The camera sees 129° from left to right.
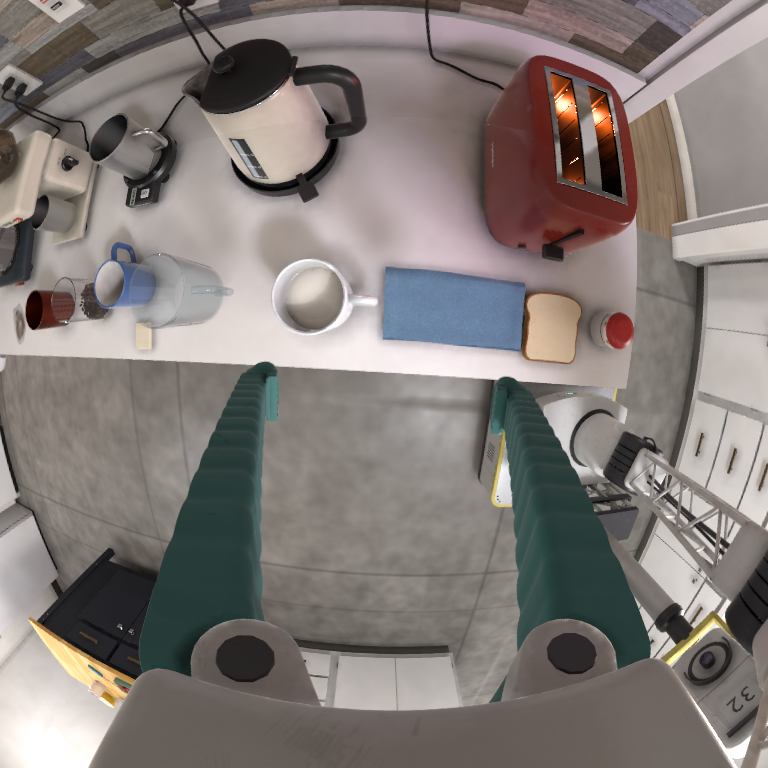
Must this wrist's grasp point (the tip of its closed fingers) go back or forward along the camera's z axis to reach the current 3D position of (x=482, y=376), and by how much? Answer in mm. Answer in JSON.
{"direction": "forward", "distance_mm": 226}

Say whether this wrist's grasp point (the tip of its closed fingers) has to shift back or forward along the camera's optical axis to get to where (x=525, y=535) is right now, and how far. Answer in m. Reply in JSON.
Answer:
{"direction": "back", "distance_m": 0.200}

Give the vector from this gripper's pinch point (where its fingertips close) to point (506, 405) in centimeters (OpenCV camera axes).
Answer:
(9.6, 0.8, -4.3)

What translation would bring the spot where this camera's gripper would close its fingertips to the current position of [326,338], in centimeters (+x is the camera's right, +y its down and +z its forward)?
(-9.0, -7.9, 21.2)

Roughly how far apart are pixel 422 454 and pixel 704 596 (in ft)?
5.919

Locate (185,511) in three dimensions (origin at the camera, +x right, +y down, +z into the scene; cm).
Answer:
(-5.5, 3.5, 7.8)

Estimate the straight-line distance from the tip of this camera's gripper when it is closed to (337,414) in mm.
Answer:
1207

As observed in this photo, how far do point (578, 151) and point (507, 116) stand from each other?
0.112 m

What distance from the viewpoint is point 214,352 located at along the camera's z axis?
516mm

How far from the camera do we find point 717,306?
1.156 meters

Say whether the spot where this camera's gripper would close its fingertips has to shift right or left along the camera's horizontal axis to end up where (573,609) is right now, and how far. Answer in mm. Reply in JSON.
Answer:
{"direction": "right", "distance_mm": 38}

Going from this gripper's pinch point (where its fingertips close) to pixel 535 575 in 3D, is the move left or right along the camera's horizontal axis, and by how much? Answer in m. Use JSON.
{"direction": "right", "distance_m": 0.041}

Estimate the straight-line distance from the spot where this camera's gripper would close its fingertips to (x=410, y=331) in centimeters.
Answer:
22.2

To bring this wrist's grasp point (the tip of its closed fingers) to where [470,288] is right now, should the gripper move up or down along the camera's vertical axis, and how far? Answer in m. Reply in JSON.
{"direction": "up", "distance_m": 0.154}

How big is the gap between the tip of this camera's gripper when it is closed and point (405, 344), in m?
0.228

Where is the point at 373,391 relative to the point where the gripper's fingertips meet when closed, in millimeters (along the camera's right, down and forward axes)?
(-47, 23, 1164)

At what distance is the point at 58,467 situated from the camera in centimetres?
155.3

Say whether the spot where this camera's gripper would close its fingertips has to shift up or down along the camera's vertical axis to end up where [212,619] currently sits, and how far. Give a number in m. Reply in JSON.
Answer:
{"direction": "down", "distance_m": 0.034}

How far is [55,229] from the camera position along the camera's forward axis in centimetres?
40.0

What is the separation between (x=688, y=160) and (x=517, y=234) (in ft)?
7.022
